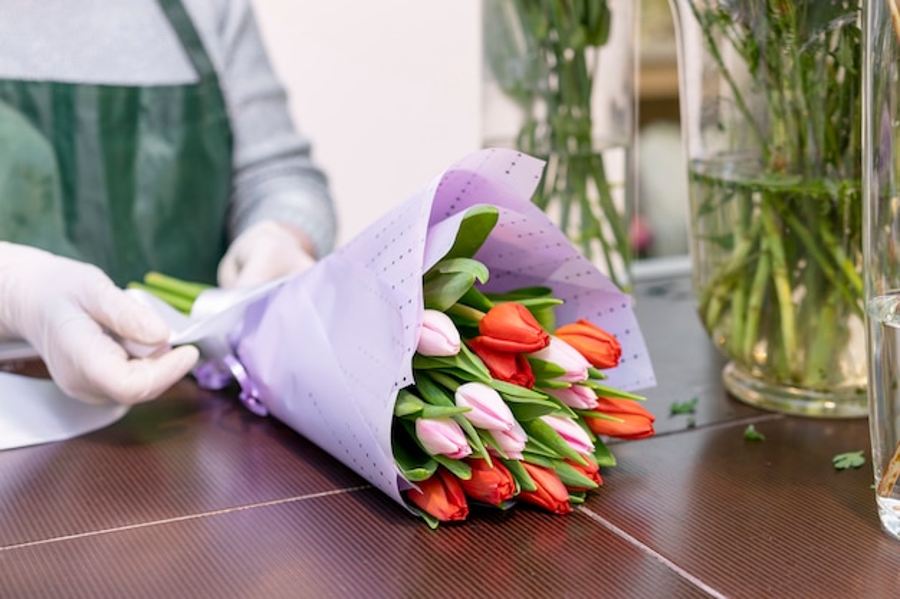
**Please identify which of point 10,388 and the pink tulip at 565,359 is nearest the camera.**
The pink tulip at 565,359.

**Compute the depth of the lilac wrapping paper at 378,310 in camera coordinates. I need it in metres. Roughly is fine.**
Approx. 1.2 meters.

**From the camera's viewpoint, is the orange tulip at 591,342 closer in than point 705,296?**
Yes.

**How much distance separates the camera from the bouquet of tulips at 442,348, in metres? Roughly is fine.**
Approx. 1.2 meters.

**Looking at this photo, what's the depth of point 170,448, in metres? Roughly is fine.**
Approx. 1.3 meters.

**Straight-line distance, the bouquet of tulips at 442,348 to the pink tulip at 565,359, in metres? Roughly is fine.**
Approx. 0.1 meters.

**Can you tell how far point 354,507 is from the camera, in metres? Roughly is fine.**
Approx. 1.2 meters.

